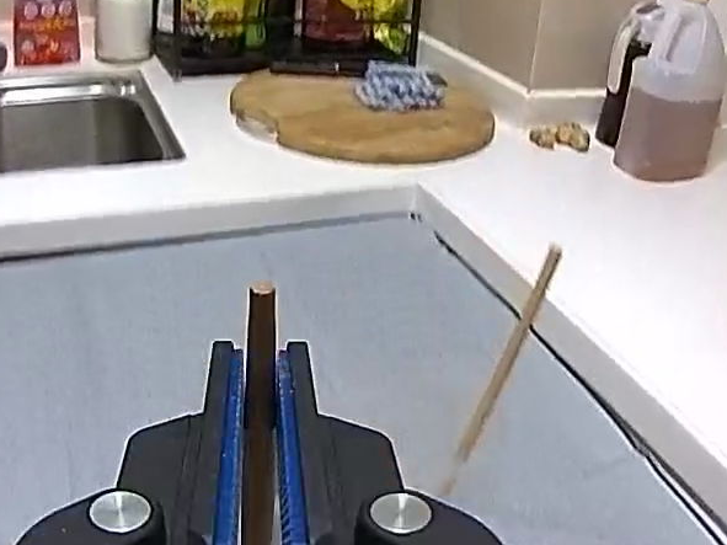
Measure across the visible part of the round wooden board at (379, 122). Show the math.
Actual size ≈ 33.4 cm
Edge pixels: (233, 112), (493, 131)
Size in the image = √((493 − 233)² + (131 − 112)²) = 261 px
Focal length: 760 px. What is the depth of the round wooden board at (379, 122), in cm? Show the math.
Depth = focal length × actual size ÷ size in the image = 760 × 33.4 ÷ 261 = 97.3 cm
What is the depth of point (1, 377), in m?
0.560
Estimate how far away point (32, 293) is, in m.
0.667
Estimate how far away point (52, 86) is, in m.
1.104
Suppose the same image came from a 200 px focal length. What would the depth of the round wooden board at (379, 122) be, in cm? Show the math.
Depth = focal length × actual size ÷ size in the image = 200 × 33.4 ÷ 261 = 25.6 cm
